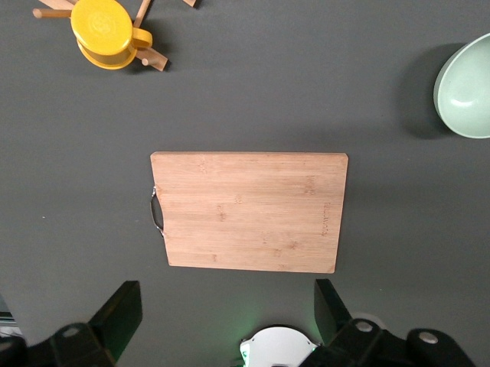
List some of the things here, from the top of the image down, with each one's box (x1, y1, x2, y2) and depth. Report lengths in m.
yellow mug: [70, 0, 152, 70], 0.350 m
light green bowl: [433, 34, 490, 138], 0.425 m
wooden cutting board: [151, 152, 348, 273], 0.527 m

